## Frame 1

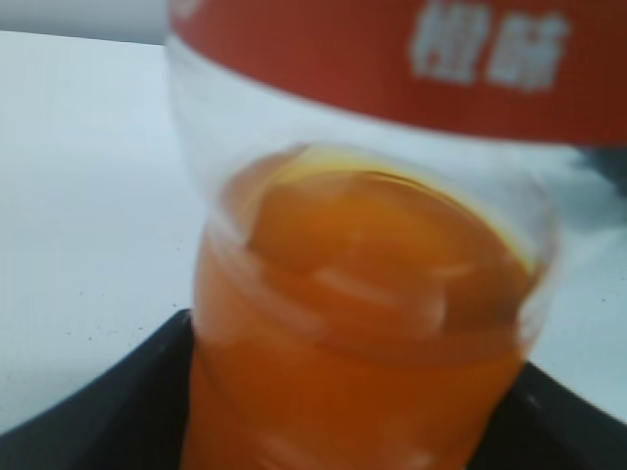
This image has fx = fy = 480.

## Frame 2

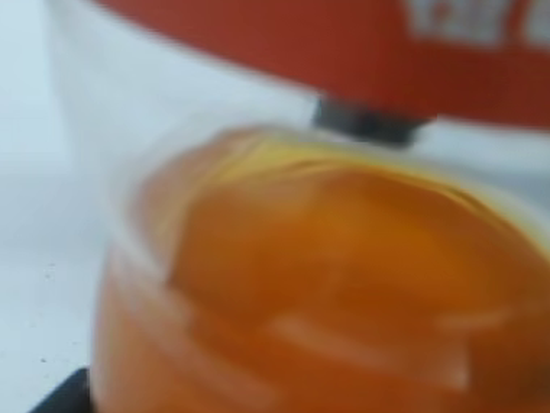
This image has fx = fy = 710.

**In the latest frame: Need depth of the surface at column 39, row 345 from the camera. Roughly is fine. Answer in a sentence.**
I'd estimate 18 cm.

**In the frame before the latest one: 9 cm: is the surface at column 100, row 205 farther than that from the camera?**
Yes

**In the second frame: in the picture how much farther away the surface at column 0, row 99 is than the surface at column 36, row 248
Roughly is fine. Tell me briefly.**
6 cm behind.

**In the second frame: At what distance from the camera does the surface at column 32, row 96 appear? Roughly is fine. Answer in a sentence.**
I'd estimate 27 cm.

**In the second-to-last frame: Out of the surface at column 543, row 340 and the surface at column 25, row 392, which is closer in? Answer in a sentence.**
The nearer one is the surface at column 25, row 392.

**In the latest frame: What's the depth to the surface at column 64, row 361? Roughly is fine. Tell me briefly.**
Somewhere near 18 cm.

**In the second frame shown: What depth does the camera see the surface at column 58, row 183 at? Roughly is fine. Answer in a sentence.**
The surface at column 58, row 183 sits about 24 cm away.

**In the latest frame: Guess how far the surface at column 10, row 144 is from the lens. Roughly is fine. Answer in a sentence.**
That's 25 cm.

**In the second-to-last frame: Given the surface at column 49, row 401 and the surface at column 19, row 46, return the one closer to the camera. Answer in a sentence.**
The surface at column 49, row 401 is in front.

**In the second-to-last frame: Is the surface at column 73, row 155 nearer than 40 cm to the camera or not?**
Yes

